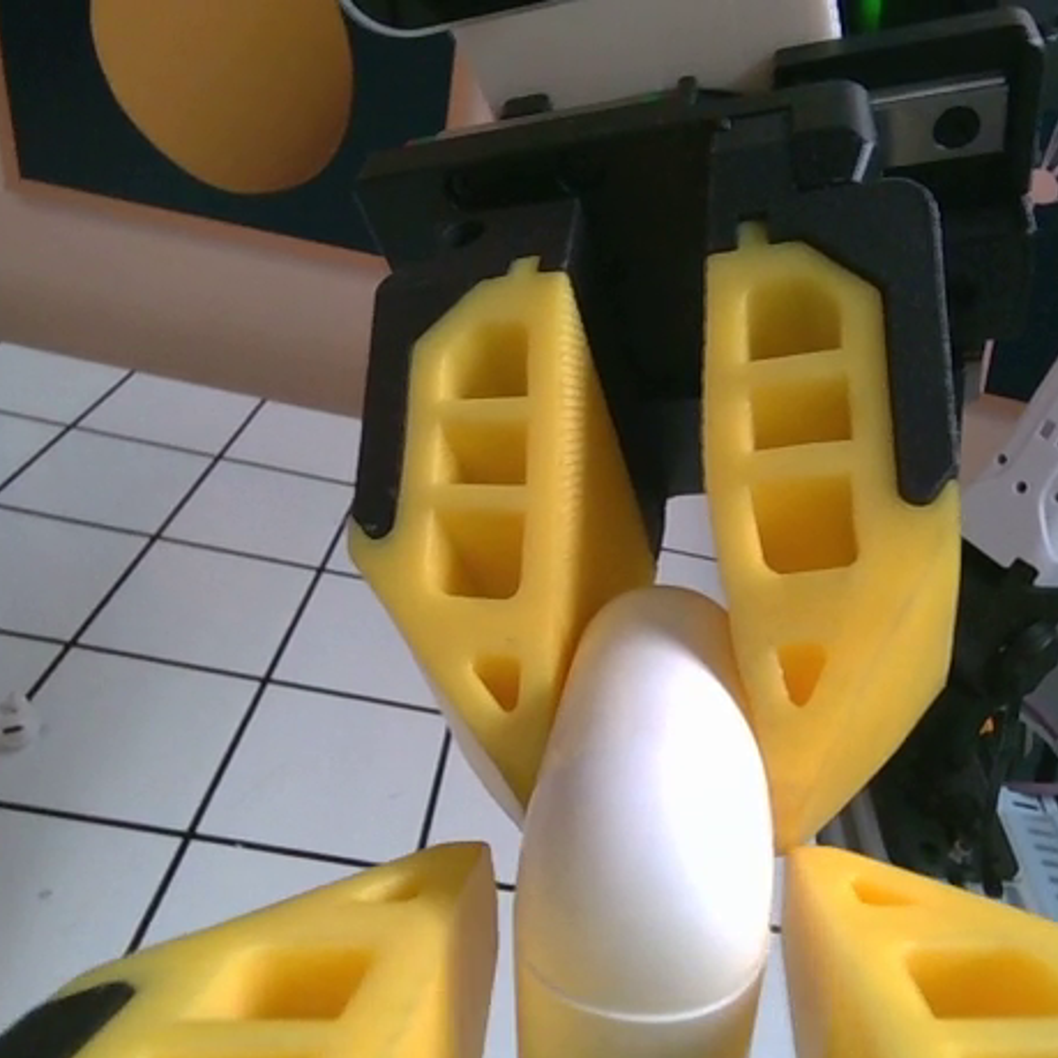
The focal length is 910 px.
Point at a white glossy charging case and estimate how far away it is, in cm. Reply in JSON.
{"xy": [653, 923], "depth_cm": 6.9}
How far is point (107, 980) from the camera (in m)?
0.06
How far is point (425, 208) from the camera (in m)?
0.13
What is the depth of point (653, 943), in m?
0.07
